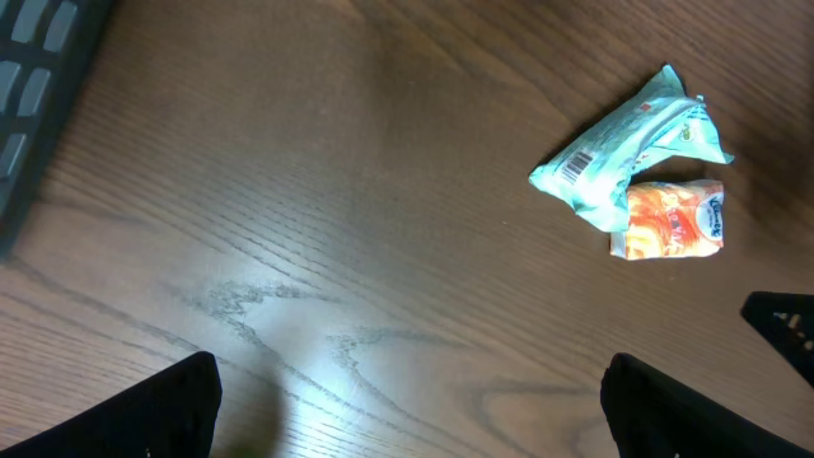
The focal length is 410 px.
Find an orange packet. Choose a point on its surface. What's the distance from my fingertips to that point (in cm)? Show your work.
Where the fingertips would meet: pixel (406, 376), depth ≈ 9.5 cm
Orange packet: pixel (677, 210), depth ≈ 29.0 cm
Ahead = object depth - fingertip depth = 29.0 - 9.5 = 19.5 cm
Right of the fingertips ≈ 19.0 cm
Down from the fingertips ≈ -4.7 cm
Total distance = sqrt(ahead^2 + right^2 + down^2) = sqrt(19.5^2 + 19.0^2 + (-4.7)^2) = 27.6 cm
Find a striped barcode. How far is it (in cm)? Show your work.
Location: (580, 159)
Edges: (566, 178), (585, 152)
Size in the image = sqrt((585 - 566)^2 + (178 - 152)^2) = 32 px
True size ≈ 2.2 cm
Depth = focal length * true size / size in the image = 410 * 2.2 / 32 = 28.2 cm
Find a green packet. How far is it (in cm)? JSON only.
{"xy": [659, 127], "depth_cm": 26.1}
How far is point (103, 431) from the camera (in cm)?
6.2
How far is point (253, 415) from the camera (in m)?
0.309
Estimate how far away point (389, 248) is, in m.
0.299
